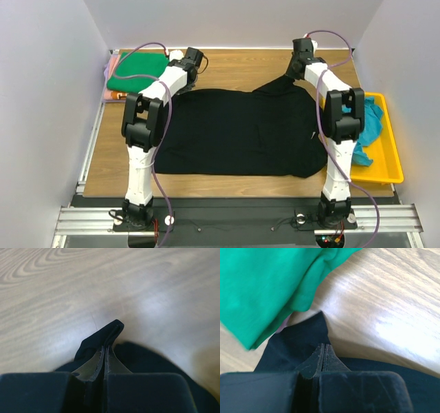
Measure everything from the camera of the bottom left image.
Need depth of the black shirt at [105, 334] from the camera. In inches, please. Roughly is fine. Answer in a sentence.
In this image, the depth of the black shirt at [105, 334] is roughly 8 in.
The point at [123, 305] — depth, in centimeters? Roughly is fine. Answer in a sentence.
The distance from the camera to the point at [123, 305] is 19 cm.
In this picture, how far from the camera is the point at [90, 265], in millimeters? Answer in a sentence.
Along the camera's viewing axis, the point at [90, 265] is 189 mm out.
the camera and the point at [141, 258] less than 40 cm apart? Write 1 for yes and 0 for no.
1
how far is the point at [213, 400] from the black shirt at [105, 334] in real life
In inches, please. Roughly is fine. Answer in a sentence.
The vector from the black shirt at [105, 334] to the point at [213, 400] has a length of 7 in.
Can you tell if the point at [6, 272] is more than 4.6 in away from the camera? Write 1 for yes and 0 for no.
1
